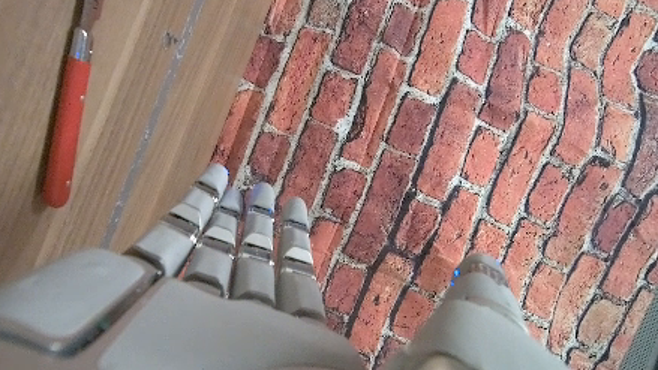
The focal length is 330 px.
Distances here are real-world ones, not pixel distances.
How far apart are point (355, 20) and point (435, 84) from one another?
0.17 m

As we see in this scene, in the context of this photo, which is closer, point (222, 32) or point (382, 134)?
point (222, 32)

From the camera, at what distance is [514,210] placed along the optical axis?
2.059 feet

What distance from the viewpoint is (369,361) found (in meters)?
0.60

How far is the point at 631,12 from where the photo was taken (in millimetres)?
723

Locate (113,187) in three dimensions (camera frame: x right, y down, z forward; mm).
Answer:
(-190, 2, 271)

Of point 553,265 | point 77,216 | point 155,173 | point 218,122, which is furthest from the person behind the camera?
point 553,265

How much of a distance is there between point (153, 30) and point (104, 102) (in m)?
0.07

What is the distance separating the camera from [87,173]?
228 mm

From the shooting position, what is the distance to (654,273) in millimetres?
681

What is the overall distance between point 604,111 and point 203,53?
0.68 metres

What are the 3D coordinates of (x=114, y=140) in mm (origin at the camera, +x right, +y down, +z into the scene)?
(-172, -34, 251)

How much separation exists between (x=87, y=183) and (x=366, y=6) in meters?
0.54

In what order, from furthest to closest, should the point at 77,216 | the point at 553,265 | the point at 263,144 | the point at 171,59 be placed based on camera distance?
the point at 553,265 > the point at 263,144 > the point at 171,59 > the point at 77,216

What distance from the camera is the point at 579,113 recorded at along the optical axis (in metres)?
0.66

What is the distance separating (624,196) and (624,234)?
0.06 m

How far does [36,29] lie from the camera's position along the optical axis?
155mm

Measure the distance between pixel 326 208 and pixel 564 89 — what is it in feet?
1.51

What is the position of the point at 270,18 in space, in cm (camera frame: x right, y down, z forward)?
(-10.7, -26.7, 61.0)

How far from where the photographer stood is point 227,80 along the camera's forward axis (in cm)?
49.8

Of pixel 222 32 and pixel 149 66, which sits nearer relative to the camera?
pixel 149 66

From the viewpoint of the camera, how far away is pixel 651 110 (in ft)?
2.26

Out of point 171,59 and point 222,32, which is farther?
point 222,32
